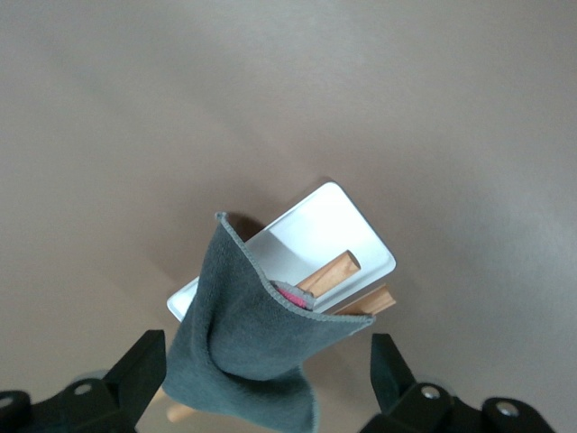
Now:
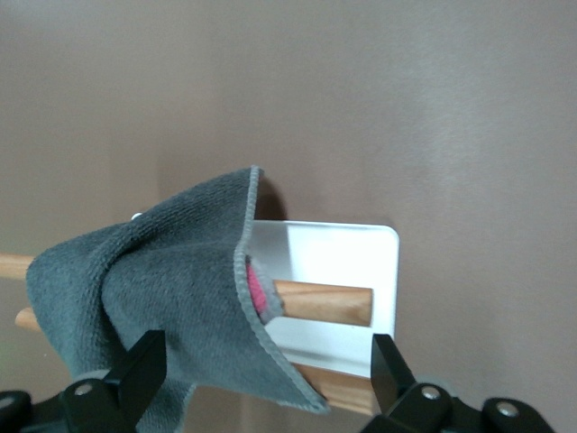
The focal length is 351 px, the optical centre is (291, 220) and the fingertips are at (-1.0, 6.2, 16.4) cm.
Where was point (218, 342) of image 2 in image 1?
[297, 337]
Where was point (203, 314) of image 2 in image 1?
[279, 331]
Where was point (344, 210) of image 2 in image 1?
[294, 192]
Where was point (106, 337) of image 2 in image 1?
[239, 382]
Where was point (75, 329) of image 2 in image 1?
[221, 393]
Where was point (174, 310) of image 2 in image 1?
[263, 342]
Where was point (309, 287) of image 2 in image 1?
[317, 274]
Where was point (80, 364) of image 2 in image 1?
[241, 407]
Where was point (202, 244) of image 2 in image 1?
[242, 296]
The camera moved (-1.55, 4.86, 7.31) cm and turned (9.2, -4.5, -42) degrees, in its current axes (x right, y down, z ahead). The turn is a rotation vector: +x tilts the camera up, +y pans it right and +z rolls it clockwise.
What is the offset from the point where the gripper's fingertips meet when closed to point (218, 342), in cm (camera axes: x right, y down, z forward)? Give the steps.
Match in image 1: (297, 337)
Lens distortion: small
Without the rotation = (297, 337) rotated by (-9.2, 4.5, 42) degrees = (218, 379)
Parallax in y = 379 − 342 = 37 px
Pixels from centre = 379 − 220 = 159 px
Depth = (focal length × move down − pixels from centre × move ahead) ÷ parallax = (351 × 4.86 − 159 × 7.31) ÷ 37 = (1705.86 − 1162.29) ÷ 37 = 543.57 ÷ 37 = 14.7 cm
Right of the camera = (x − centre x) × depth ÷ focal length = (218 − 291) × 14.7 ÷ 351 = -3.1 cm
Down from the camera = (y − centre y) × depth ÷ focal length = (342 − 220) × 14.7 ÷ 351 = 5.1 cm
Offset = (right, down, depth) − fingertips = (-3.1, 5.1, 14.7) − (-1.0, 6.2, 16.4) = (-2.1, -1.1, -1.7) cm
Would the fingertips close on that exact spot? maybe
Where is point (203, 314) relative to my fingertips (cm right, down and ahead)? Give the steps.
Match in image 1: (279, 331)
Lens distortion: small
Without the rotation = (279, 331) rotated by (-9.2, 4.5, 42) degrees = (209, 361)
Parallax in y = 361 − 314 = 47 px
Pixels from centre = 361 − 220 = 141 px
Depth = (focal length × move down − pixels from centre × move ahead) ÷ parallax = (351 × 4.86 − 141 × 7.31) ÷ 47 = (1705.86 − 1030.71) ÷ 47 = 675.15 ÷ 47 = 14.4 cm
Right of the camera = (x − centre x) × depth ÷ focal length = (203 − 291) × 14.4 ÷ 351 = -3.6 cm
Down from the camera = (y − centre y) × depth ÷ focal length = (314 − 220) × 14.4 ÷ 351 = 3.9 cm
Offset = (right, down, depth) − fingertips = (-3.6, 3.9, 14.4) − (-1.0, 6.2, 16.4) = (-2.6, -2.3, -2.0) cm
Would the fingertips close on that exact spot? no
